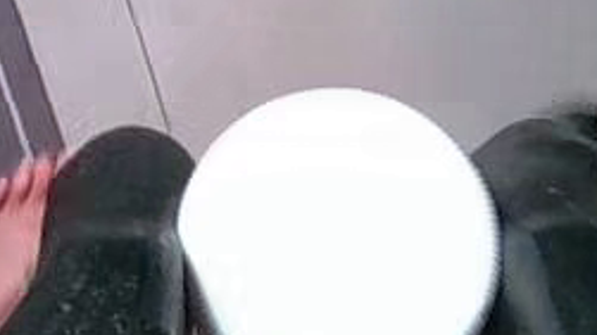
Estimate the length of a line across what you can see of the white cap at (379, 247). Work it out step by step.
Actual span ~ 2.6 cm
Endpoints: (195, 285), (495, 224)
Span in pixels = sqrt((495 - 195)**2 + (285 - 224)**2) = 306 px
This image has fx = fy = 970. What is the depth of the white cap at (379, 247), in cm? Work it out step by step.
Distance from the camera = focal length * actual span / span in pixels = 970 * 2.6 / 306 = 8.2 cm
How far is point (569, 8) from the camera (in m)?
0.610
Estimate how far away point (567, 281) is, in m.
0.074
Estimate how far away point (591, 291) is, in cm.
7.2
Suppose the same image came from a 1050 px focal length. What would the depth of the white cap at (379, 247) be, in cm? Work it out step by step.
Distance from the camera = focal length * actual span / span in pixels = 1050 * 2.6 / 306 = 8.9 cm
